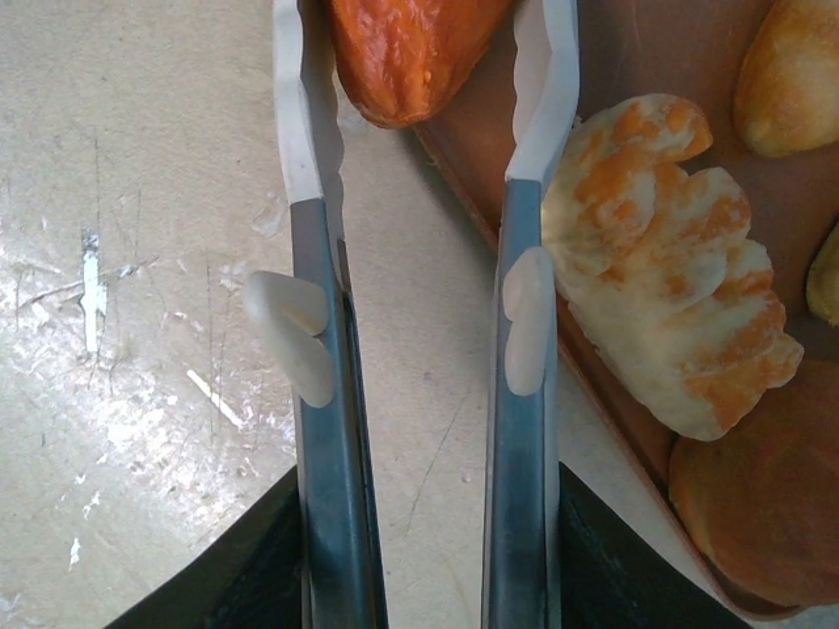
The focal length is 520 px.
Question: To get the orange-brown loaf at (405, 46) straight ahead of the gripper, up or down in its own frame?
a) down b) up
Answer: b

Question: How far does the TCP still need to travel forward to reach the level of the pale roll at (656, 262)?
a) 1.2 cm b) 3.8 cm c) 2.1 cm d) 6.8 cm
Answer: d

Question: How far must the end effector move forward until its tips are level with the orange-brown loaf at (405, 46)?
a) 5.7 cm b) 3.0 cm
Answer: a

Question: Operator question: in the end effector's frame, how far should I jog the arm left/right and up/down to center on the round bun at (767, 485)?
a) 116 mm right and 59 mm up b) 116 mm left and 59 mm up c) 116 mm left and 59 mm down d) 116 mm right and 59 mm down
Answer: d

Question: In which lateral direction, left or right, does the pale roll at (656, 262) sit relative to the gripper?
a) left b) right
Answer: b

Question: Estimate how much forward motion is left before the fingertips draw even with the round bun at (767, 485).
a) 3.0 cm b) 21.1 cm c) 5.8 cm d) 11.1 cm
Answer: c

